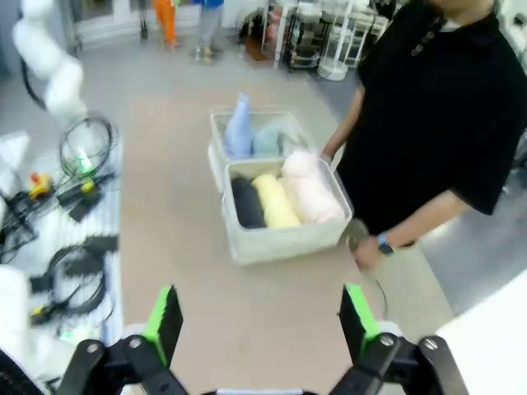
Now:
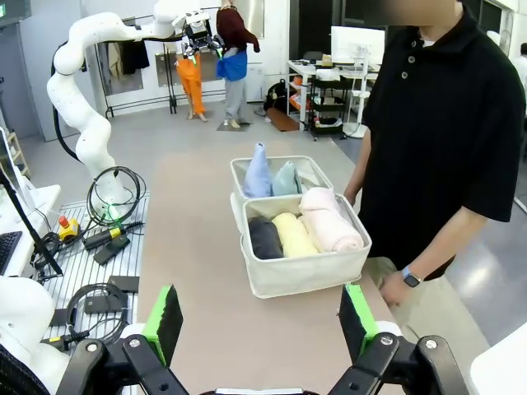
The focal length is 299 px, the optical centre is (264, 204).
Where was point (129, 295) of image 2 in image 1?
[108, 252]
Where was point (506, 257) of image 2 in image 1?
[473, 214]
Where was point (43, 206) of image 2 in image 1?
[13, 162]
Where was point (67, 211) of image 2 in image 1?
[37, 164]
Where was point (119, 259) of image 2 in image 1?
[94, 215]
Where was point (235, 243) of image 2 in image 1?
[214, 203]
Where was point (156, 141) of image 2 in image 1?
[125, 71]
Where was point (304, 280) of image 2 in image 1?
[285, 248]
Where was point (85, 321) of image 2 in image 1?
[64, 287]
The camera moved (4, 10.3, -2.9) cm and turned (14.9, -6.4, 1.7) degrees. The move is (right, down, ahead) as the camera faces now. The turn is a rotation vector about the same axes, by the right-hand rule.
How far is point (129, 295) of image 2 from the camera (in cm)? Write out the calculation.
Same point in image 1: (108, 252)
Lens distortion: too large to triangulate
Depth: about 85.2 cm
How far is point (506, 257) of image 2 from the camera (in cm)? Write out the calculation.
Same point in image 1: (473, 214)
Lens distortion: too large to triangulate
Depth: about 185.9 cm
